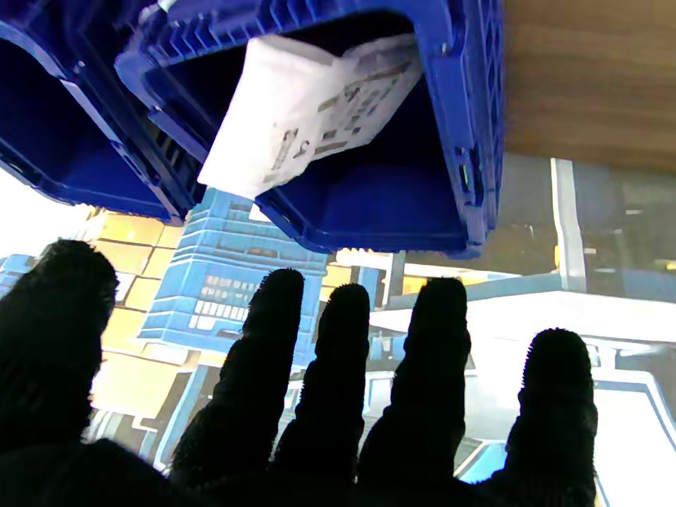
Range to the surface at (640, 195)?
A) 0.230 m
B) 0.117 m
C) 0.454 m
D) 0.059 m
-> C
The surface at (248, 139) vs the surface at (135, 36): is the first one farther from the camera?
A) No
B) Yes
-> B
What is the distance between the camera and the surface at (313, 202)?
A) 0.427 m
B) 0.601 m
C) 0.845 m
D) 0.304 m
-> A
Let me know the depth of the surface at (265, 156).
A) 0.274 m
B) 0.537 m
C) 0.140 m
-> A
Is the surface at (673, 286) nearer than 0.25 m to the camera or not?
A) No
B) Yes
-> A
